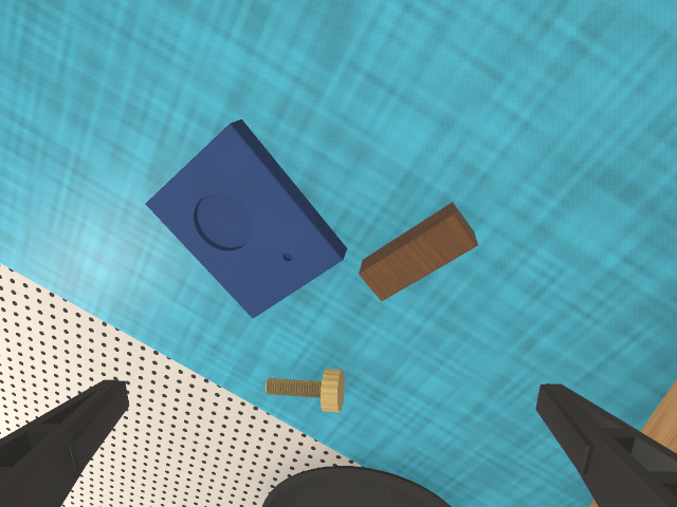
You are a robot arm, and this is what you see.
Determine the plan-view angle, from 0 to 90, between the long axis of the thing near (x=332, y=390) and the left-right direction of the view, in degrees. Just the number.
5
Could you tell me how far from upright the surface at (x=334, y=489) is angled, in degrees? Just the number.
90
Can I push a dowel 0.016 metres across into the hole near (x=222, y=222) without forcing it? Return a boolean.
True
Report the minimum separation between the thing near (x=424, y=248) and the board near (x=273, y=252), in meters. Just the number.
0.010
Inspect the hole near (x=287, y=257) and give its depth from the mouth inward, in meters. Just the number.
0.003
